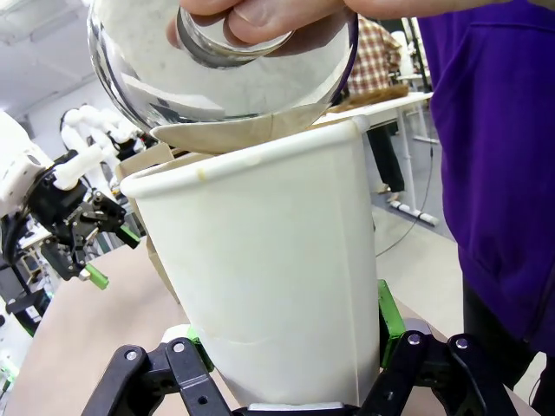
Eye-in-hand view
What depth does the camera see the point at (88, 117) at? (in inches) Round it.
69
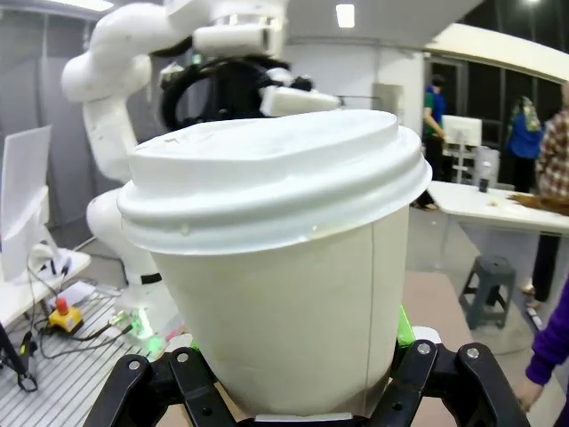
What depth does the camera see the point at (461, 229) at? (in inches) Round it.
141
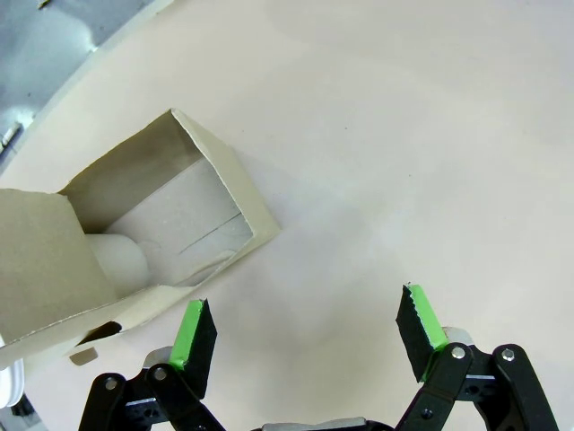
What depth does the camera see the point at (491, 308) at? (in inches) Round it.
8
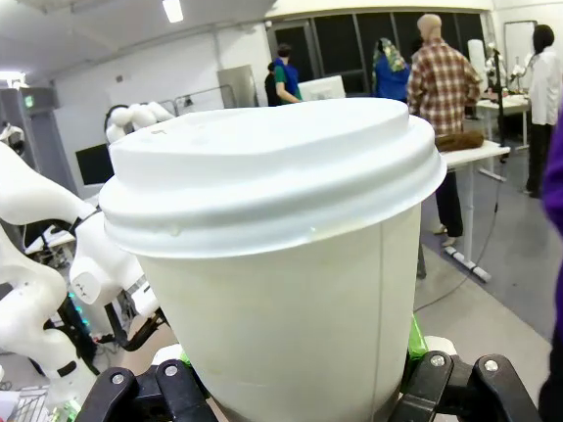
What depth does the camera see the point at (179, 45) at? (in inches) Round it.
222
